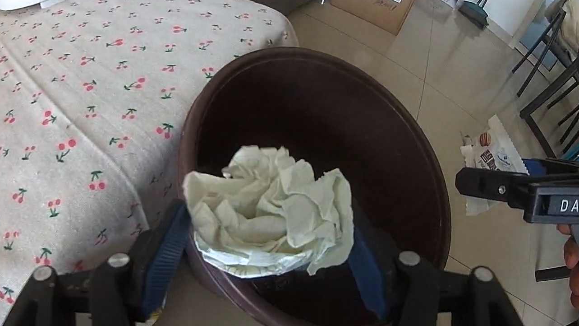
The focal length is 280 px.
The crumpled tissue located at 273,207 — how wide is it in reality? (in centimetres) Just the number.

6.2

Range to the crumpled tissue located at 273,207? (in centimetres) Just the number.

10.0

